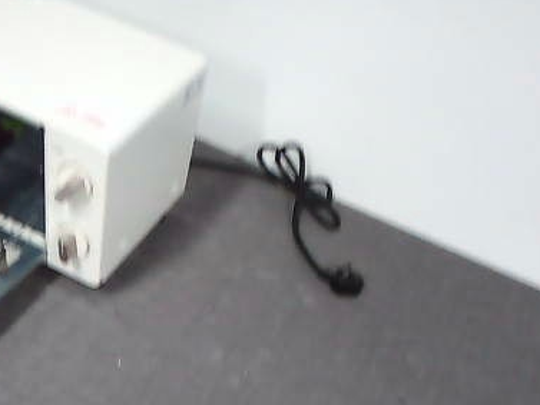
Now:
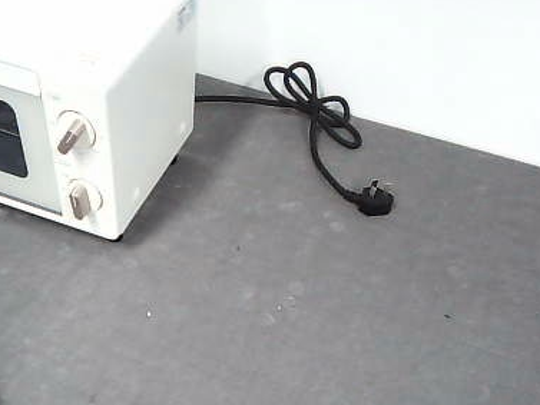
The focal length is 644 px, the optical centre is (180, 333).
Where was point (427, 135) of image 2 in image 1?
[401, 226]
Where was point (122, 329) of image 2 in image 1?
[91, 374]
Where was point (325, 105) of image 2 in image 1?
[311, 187]
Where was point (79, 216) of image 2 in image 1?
[64, 259]
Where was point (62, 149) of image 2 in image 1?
[58, 197]
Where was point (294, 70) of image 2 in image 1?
[286, 152]
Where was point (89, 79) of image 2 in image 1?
[94, 137]
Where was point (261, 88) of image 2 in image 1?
[252, 161]
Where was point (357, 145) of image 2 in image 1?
[335, 227]
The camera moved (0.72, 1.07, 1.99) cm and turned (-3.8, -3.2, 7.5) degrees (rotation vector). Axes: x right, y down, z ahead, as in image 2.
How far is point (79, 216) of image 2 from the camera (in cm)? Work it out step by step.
Same point in image 1: (64, 259)
Lens distortion: small
Corrected for the turn = (64, 259) rotated by (3.8, 3.2, -7.5) degrees = (88, 230)
Disparity in y = 230 - 216 = 14 px
Pixels from centre = 230 - 333 = -103 px
Depth = (focal length * move down - pixels from centre * move ahead) / disparity = (644 * 1.07 - (-103) * 1.99) / 14 = (689.08 - (-204.97)) / 14 = 894.05 / 14 = 63.9 cm
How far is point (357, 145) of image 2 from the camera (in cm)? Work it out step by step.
Same point in image 1: (335, 227)
Lens distortion: small
Corrected for the turn = (335, 227) rotated by (3.8, 3.2, -7.5) degrees = (357, 158)
Disparity in y = 158 - 145 = 13 px
Pixels from centre = 158 - 333 = -175 px
Depth = (focal length * move down - pixels from centre * move ahead) / disparity = (644 * 1.07 - (-175) * 1.99) / 13 = (689.08 - (-348.25)) / 13 = 1037.33 / 13 = 79.8 cm
